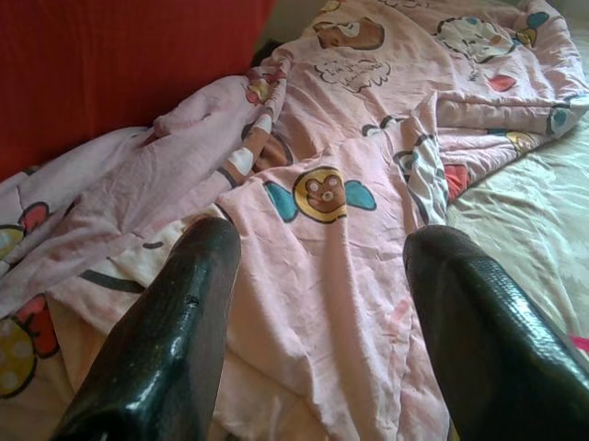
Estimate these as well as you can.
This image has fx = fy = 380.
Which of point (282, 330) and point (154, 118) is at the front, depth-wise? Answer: point (282, 330)
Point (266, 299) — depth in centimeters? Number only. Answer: 32.8
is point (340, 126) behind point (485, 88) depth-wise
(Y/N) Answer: N
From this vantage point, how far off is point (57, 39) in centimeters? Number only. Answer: 32.1
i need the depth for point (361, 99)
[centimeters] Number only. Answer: 67.8
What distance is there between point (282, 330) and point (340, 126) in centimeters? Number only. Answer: 38.5
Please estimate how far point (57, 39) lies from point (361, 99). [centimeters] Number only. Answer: 49.1
